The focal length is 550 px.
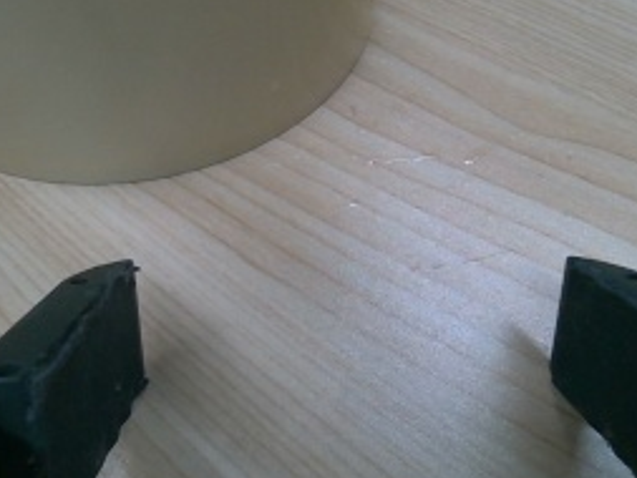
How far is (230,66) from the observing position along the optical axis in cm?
10.4

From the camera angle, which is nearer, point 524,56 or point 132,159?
point 132,159

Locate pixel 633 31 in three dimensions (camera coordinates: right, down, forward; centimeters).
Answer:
(8.6, -5.7, 15.3)

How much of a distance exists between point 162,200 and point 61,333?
0.191 feet

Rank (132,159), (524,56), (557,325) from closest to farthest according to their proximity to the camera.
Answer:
(557,325), (132,159), (524,56)

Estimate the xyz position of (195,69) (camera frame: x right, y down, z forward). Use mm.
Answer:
(-23, -31, 100)

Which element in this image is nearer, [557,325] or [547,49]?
[557,325]

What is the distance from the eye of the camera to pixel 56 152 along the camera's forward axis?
4.33 inches

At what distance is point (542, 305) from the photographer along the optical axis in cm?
11.0

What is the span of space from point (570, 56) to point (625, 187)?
4.2cm

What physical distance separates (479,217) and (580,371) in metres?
0.044

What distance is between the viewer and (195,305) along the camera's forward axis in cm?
10.7

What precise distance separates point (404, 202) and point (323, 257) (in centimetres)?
2.3

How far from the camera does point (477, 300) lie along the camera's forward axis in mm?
110

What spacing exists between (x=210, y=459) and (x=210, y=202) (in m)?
0.054

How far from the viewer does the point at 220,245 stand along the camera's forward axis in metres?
0.114

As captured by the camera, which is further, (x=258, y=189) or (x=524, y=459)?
(x=258, y=189)

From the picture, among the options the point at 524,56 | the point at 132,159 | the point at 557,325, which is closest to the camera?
the point at 557,325

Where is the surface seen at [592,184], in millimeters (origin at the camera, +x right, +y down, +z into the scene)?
(62, -12, 126)

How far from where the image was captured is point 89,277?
0.081 meters

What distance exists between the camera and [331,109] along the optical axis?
135 mm

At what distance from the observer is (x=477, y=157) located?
0.129 metres
